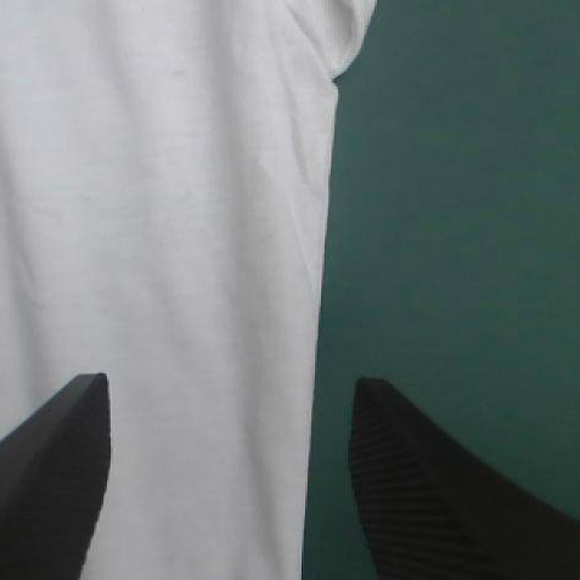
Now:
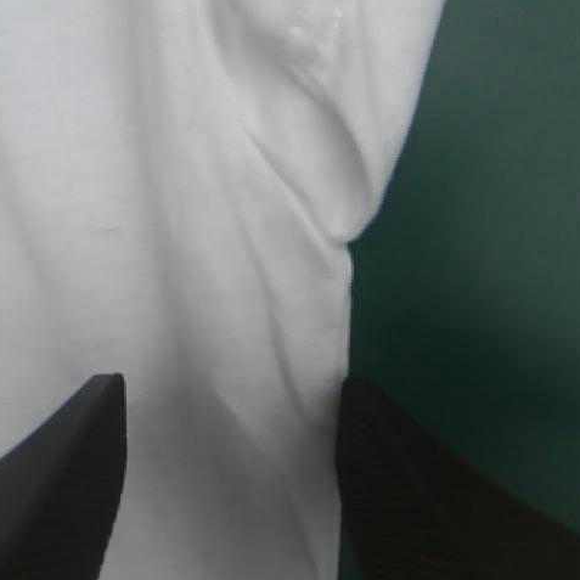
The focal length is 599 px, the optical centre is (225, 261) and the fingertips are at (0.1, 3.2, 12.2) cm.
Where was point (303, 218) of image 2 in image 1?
[318, 63]
